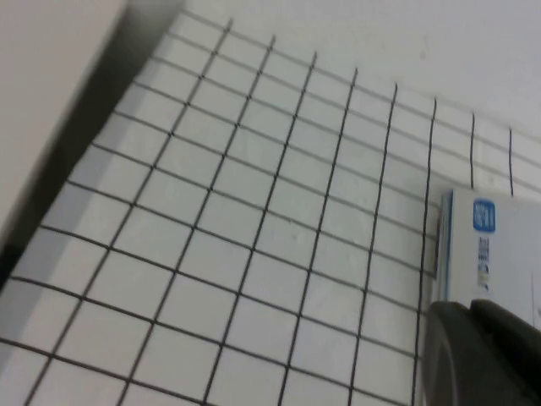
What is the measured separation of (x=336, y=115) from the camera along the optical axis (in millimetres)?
543

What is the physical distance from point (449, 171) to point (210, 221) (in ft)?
0.91

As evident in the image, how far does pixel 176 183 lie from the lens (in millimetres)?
429

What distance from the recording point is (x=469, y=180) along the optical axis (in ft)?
1.80

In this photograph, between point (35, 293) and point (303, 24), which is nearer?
point (35, 293)

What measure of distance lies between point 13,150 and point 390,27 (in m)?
0.41

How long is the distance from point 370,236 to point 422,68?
252 millimetres

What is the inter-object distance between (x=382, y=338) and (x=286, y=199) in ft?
0.47

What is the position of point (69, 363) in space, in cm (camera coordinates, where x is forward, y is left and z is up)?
(32.8, 12.6, -9.8)

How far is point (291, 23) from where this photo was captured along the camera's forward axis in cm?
58.9

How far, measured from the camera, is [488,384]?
3.03 inches

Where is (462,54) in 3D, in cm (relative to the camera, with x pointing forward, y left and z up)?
(58.9, -22.4, 17.8)

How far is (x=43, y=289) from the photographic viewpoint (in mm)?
356

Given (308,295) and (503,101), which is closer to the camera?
(308,295)

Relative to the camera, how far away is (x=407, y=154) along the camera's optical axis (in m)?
0.54

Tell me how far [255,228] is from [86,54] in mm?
253

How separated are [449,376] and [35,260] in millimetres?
340

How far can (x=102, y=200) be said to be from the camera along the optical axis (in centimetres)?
41.2

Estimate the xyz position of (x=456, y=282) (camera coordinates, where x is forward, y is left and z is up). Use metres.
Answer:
(0.459, -0.169, -0.064)

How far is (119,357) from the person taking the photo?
13.15 inches
